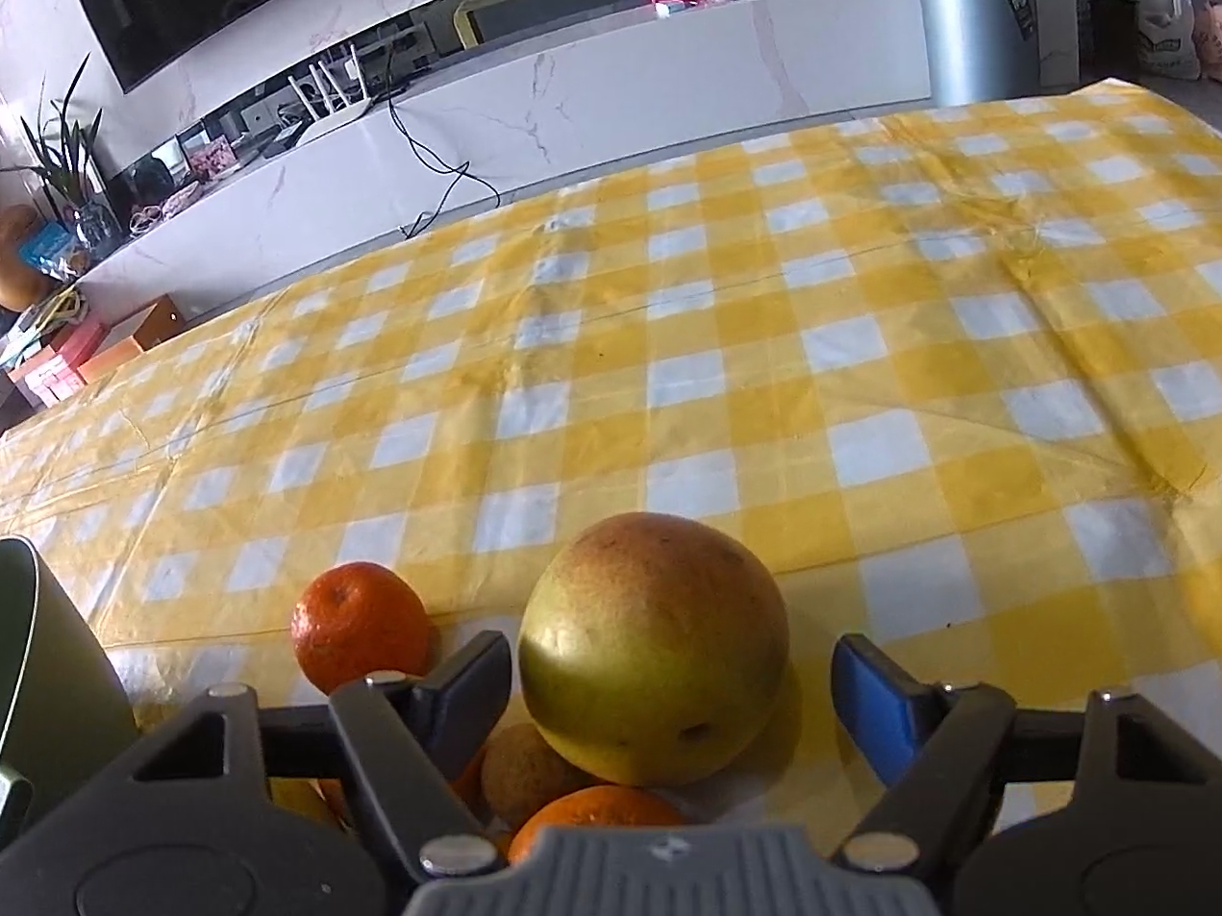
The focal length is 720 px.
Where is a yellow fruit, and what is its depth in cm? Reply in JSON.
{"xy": [653, 645], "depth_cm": 13.8}
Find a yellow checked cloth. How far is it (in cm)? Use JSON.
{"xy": [1048, 398], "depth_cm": 22.0}
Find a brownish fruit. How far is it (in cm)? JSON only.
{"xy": [525, 776], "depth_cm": 15.9}
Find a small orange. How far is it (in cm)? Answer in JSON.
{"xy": [359, 619], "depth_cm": 19.1}
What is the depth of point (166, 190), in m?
1.680
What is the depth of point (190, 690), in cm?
22.7
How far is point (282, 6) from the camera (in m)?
1.355
